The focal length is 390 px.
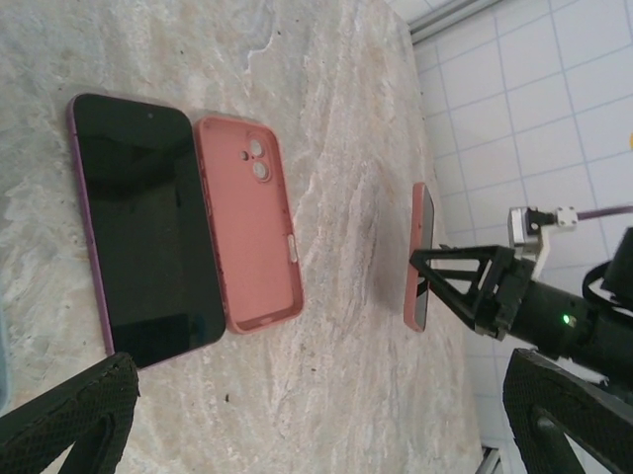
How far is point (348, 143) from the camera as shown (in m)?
0.42

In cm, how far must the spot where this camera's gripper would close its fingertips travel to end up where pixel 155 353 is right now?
14.3

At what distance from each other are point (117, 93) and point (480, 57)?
61.6cm

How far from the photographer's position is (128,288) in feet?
0.66

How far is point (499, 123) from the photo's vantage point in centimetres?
62.7

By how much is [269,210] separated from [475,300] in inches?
7.47

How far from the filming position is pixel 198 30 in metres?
0.28

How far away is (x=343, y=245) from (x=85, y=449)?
30.9 centimetres

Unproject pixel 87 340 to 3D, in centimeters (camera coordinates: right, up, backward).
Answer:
(-11.1, -5.0, -18.8)

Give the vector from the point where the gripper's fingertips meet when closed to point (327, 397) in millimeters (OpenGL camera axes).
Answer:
(9, -99, -225)

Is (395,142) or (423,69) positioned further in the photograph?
(423,69)

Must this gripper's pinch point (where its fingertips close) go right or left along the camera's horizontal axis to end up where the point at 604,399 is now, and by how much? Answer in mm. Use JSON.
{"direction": "right", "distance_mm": 50}

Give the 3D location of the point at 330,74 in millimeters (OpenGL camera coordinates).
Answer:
(17, 177, -416)

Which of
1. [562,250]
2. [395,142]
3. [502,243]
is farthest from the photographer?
[502,243]

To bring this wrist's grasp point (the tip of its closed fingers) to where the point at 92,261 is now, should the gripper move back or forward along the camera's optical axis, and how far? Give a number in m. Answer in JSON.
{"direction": "forward", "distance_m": 0.097}

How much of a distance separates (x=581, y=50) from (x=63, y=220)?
0.69 meters

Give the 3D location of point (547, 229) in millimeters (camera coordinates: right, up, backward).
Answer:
(213, 9, -353)

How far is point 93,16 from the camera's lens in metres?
0.22

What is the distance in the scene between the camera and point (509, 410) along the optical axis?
9.3 centimetres

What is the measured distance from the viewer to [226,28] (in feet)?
0.99

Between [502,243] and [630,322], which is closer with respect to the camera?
[630,322]

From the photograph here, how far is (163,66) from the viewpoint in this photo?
0.819 feet

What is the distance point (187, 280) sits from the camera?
0.23 metres

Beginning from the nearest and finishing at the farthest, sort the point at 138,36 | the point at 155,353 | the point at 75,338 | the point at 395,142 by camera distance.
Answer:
the point at 75,338, the point at 155,353, the point at 138,36, the point at 395,142

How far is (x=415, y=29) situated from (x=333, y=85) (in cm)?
36.7

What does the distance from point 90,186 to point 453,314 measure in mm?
519

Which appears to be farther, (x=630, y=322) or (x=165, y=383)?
(x=630, y=322)
